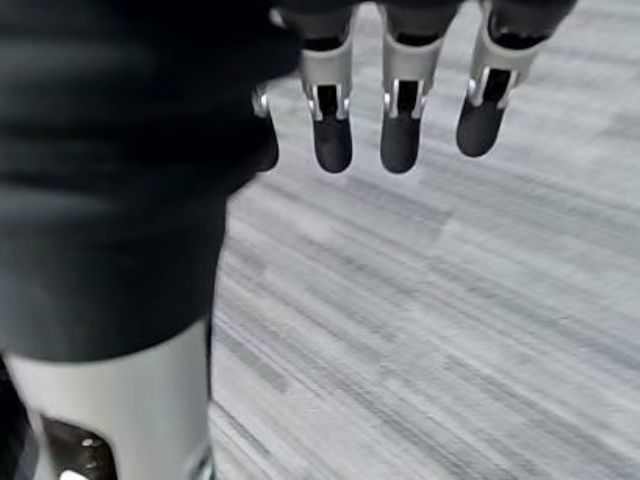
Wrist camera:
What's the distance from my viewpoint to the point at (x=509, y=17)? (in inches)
about 4.3 inches
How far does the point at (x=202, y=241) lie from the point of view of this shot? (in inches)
about 2.6 inches
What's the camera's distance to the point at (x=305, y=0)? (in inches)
about 2.7 inches
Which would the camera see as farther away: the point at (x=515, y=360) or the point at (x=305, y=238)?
the point at (x=305, y=238)
